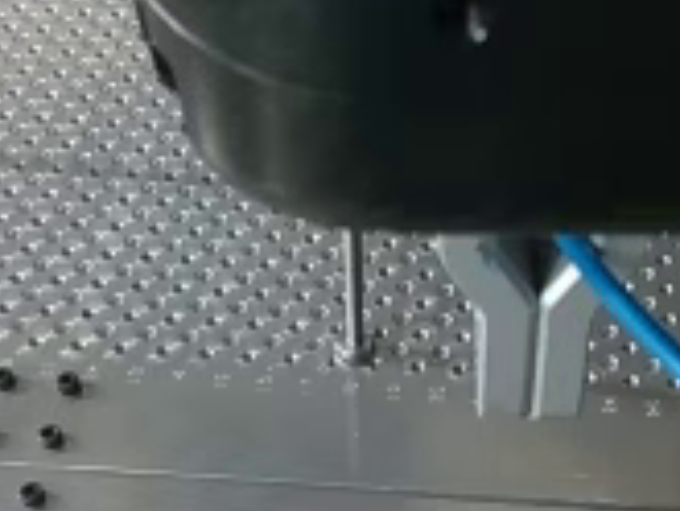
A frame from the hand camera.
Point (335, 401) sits 573mm from the camera.
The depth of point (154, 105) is 725mm.
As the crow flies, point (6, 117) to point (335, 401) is 275mm.
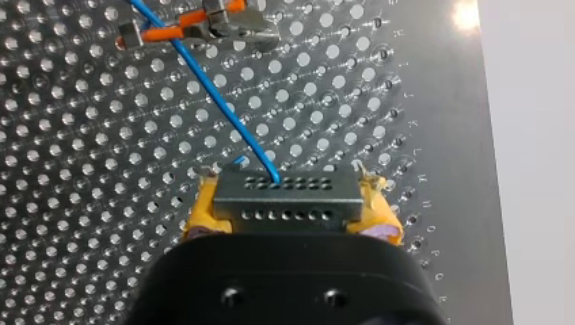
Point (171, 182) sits 313mm from the camera.
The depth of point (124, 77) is 293mm.
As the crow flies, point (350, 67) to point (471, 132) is 94mm.
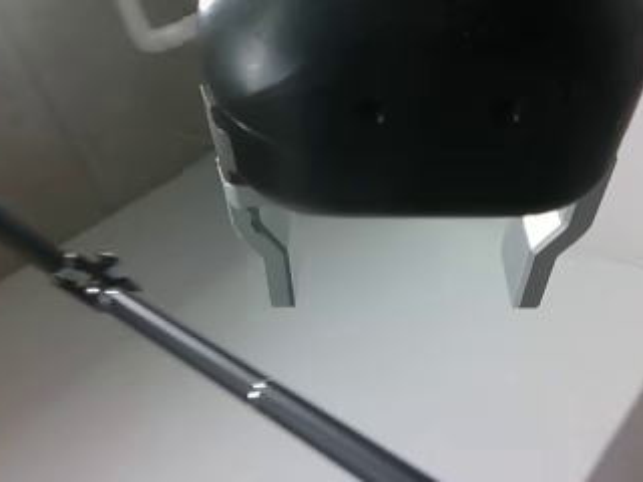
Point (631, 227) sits 1316mm from the camera.
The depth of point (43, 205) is 2160mm.
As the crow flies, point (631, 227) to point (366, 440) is 1099mm.
